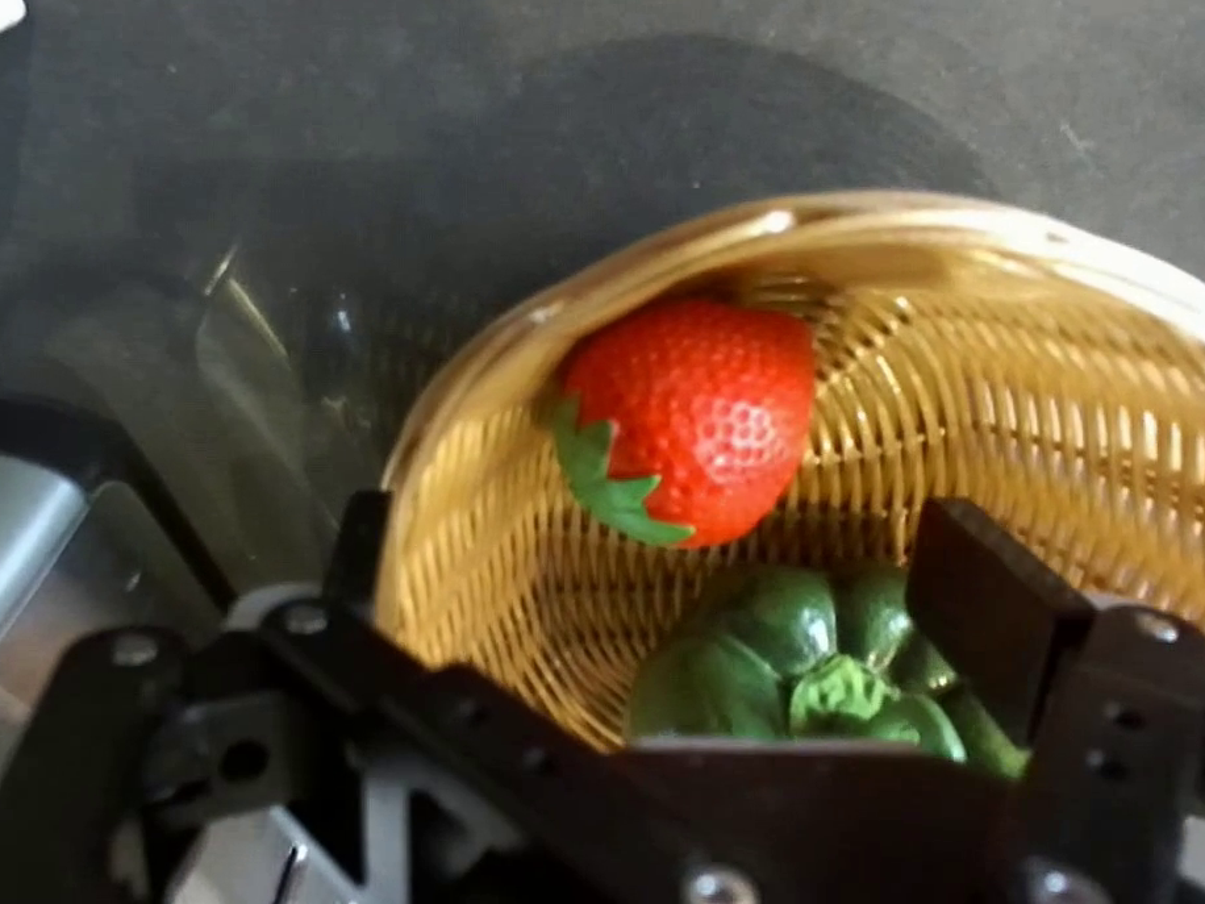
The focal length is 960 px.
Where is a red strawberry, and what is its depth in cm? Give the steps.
Location: (711, 409)
Edge pixels: (649, 544), (700, 296)
Size in pixels = sqrt((700 - 649)**2 + (544 - 296)**2) = 253 px
Real size ~ 4.4 cm
Depth = focal length * real size / size in pixels = 960 * 4.4 / 253 = 16.7 cm
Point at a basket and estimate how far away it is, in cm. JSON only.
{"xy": [1033, 353], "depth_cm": 16.6}
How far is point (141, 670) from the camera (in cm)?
10.3
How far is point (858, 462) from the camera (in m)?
0.20
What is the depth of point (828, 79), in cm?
16.9
